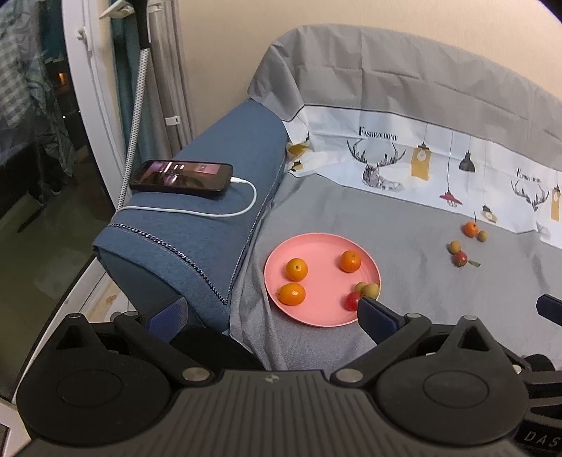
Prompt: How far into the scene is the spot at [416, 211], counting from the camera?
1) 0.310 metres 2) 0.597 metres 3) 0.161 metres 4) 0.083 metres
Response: 2

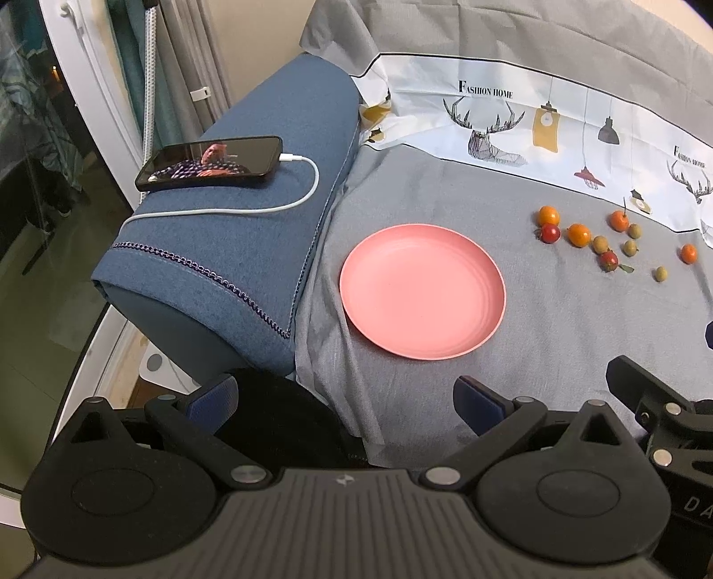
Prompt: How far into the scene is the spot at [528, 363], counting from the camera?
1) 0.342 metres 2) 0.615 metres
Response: 1

